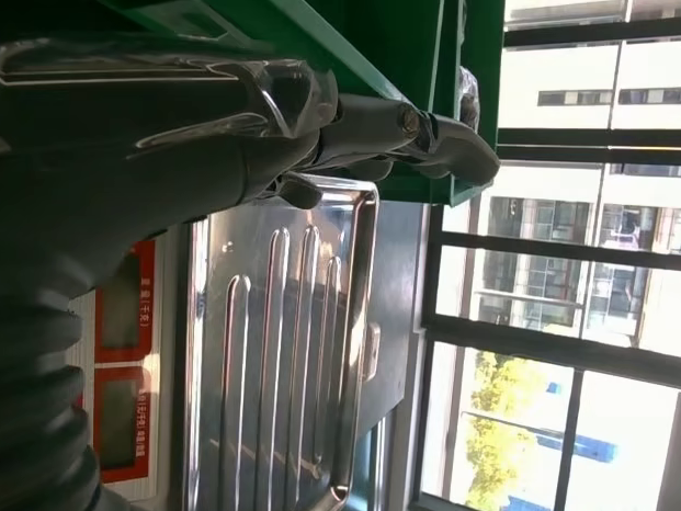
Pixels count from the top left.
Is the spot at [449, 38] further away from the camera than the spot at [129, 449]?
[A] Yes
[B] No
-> A
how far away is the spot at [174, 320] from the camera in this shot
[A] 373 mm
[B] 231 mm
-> B
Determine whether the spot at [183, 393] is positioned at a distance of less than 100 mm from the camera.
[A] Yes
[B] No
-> B
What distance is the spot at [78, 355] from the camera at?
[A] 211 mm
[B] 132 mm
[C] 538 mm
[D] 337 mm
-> A
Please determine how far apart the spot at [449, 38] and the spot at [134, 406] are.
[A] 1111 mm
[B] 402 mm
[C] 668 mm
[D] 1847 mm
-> B
